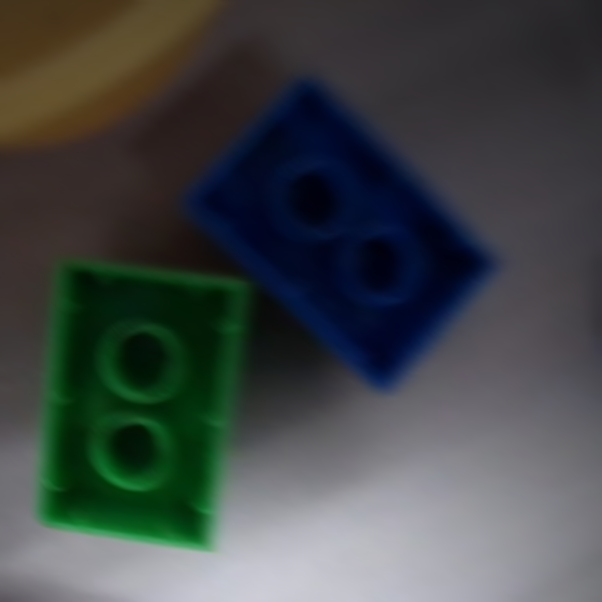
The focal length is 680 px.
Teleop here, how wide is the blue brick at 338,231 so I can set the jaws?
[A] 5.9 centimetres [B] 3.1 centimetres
[B]
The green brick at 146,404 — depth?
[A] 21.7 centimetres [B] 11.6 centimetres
[B]
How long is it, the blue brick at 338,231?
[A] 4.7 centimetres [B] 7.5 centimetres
[A]
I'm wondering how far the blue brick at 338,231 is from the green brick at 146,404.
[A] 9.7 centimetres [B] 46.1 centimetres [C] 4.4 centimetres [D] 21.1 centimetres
[C]
